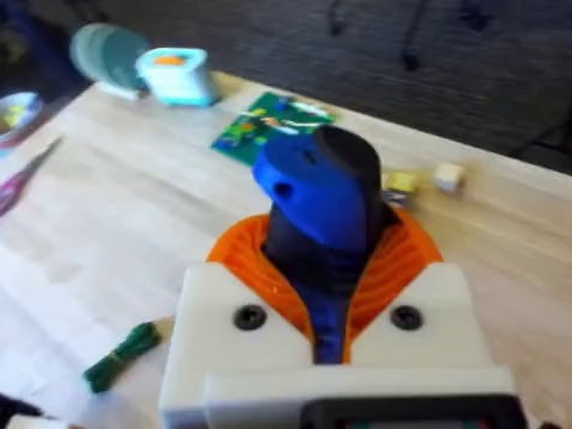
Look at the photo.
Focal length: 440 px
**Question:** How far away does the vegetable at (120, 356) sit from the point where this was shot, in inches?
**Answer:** Approximately 23.4 inches

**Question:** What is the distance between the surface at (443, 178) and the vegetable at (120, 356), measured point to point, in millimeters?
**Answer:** Approximately 531 millimeters

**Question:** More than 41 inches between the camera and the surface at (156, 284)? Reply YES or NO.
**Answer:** NO

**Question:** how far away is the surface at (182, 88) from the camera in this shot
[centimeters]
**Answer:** Approximately 94.9 centimeters

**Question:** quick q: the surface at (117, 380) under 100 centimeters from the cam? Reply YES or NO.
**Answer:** YES

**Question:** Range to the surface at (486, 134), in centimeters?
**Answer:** Approximately 180.9 centimeters

